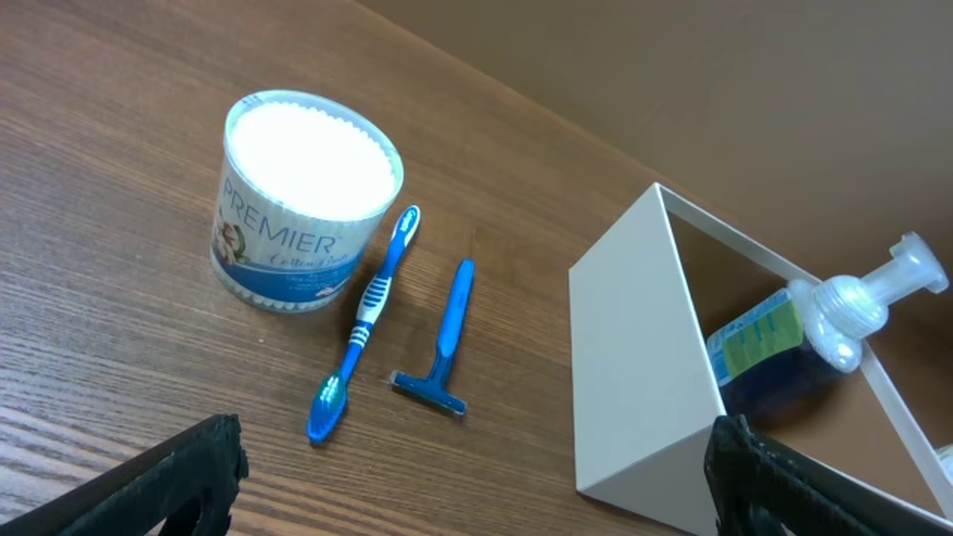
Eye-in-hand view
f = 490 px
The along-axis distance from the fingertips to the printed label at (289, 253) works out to 13 cm.
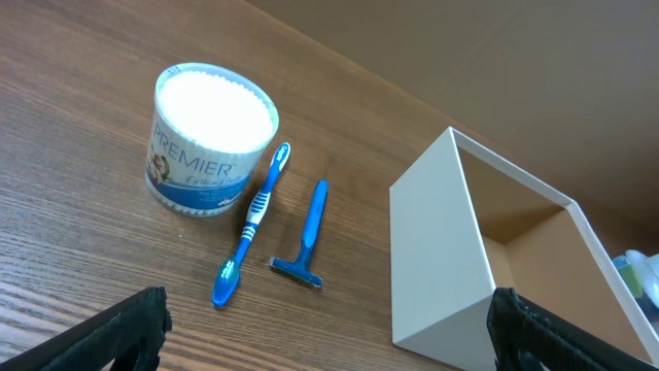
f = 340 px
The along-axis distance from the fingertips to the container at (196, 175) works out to 13 cm.
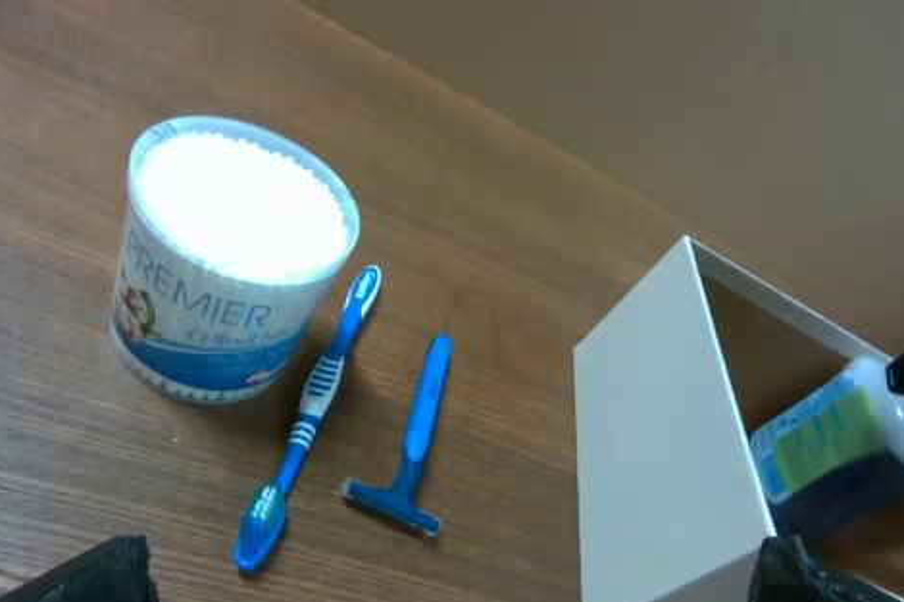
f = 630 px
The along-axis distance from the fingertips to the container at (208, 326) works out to 13 cm.
